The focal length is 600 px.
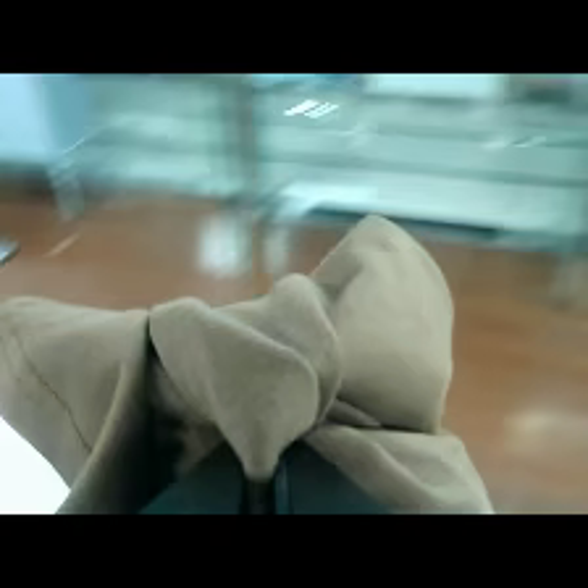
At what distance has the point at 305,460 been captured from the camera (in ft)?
0.53

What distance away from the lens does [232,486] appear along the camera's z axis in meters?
0.15
